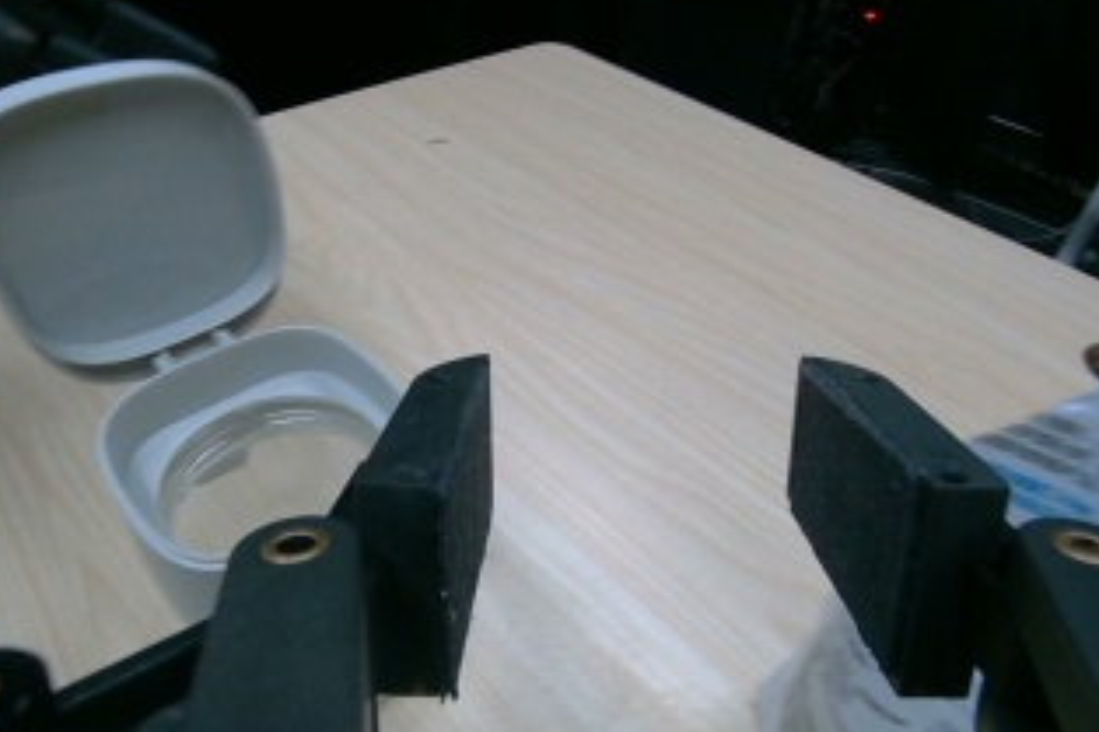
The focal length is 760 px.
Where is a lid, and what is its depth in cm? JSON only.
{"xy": [103, 166], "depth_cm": 19.0}
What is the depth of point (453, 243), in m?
0.453
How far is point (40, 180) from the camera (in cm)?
18.3
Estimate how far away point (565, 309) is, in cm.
41.3
